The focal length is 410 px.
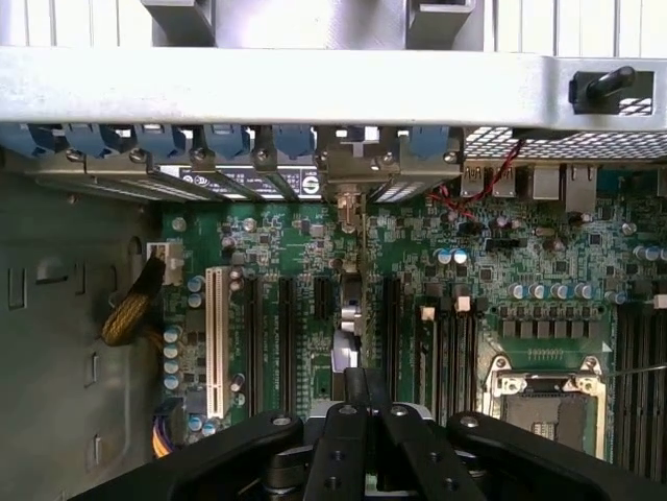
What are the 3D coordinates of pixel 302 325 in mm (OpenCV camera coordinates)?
(-18, 42, 246)

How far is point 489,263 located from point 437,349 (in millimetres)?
60

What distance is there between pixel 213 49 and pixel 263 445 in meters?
0.090

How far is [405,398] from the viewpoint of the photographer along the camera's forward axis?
0.245 m

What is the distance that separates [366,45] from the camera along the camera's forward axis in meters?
0.257

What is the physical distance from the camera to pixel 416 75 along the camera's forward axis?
0.091 meters

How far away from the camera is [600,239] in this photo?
246 millimetres

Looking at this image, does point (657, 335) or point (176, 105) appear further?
point (657, 335)

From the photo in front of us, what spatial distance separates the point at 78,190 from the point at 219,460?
0.127m

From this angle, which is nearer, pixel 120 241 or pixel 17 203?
pixel 17 203

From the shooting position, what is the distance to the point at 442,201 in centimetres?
23.2

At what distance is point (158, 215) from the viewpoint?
24.5cm

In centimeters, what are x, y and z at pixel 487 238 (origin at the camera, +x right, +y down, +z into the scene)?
(9.2, -1.0, 24.4)

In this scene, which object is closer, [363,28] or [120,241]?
[120,241]

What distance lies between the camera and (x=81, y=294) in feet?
0.581

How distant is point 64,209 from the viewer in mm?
164

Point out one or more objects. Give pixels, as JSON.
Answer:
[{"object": "gpu", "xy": [348, 314]}]

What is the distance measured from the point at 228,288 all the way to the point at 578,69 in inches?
7.80
